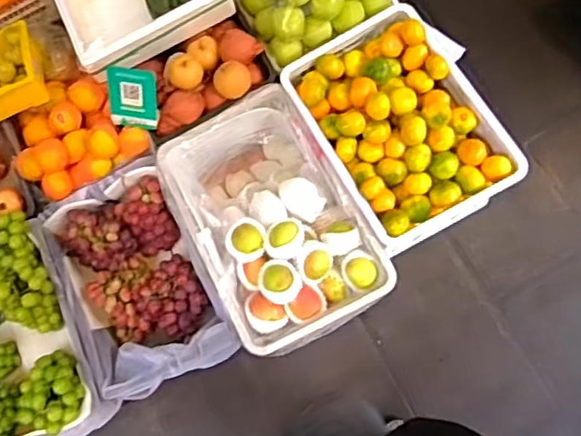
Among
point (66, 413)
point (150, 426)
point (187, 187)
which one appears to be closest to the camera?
point (66, 413)

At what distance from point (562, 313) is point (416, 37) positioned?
0.775 m

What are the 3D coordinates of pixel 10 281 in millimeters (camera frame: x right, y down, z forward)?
(-640, 145, 1259)

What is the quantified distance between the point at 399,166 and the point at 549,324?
584 mm

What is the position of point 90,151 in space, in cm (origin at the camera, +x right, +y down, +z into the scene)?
(-49.9, -16.7, 138.2)

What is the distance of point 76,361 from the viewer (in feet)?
4.279

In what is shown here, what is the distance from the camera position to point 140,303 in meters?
1.355

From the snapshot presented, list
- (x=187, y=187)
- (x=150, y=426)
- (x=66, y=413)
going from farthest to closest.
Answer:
(x=150, y=426), (x=187, y=187), (x=66, y=413)

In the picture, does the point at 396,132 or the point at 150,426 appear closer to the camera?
the point at 396,132

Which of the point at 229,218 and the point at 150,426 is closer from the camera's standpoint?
the point at 229,218

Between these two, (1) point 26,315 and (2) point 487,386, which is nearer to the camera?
(1) point 26,315

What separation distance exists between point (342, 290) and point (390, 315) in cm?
28.5

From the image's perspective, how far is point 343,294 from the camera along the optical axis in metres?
1.342

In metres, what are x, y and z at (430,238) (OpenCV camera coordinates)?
(0.363, 0.051, 1.574)

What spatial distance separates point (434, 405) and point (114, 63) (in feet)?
3.833

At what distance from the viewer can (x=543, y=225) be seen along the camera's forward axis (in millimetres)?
1568

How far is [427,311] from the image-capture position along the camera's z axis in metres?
1.559

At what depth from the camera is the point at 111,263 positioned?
4.557ft

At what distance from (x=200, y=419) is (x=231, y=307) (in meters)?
0.429

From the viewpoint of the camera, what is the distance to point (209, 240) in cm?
134.1

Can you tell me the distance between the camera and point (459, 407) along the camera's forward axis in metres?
1.511

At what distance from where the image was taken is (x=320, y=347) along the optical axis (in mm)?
1551

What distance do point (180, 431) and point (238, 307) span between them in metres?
0.482
